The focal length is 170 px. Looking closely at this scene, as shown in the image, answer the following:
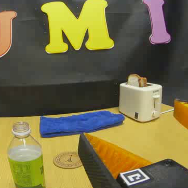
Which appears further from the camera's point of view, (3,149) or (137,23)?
(137,23)

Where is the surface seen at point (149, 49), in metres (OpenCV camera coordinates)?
(0.313, -0.248, 0.829)

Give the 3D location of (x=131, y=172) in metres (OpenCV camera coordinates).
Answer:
(0.027, 0.053, 0.088)

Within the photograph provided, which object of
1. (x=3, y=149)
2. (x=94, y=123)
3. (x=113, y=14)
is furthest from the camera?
(x=113, y=14)

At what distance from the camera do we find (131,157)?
117mm

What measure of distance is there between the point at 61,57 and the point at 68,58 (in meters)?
0.031

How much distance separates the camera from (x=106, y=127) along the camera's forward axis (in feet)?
2.006

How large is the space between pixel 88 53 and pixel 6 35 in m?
0.397

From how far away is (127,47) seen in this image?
78.4cm

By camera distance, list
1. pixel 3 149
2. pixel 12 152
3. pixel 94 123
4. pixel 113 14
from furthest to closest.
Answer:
pixel 113 14, pixel 94 123, pixel 3 149, pixel 12 152

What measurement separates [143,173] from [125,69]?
0.754 meters

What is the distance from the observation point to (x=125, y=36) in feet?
2.541

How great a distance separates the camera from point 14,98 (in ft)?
2.275

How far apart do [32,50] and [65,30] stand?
0.596 feet

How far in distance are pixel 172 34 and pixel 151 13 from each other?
0.578ft

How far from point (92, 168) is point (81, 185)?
0.785 ft

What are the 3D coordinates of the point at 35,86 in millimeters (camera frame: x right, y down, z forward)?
(-259, -33, 699)

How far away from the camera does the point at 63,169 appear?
1.166 feet

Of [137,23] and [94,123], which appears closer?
[94,123]

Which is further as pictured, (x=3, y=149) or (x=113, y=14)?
(x=113, y=14)

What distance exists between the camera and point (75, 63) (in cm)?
72.9

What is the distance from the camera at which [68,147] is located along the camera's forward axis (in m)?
0.468

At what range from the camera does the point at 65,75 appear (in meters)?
0.726
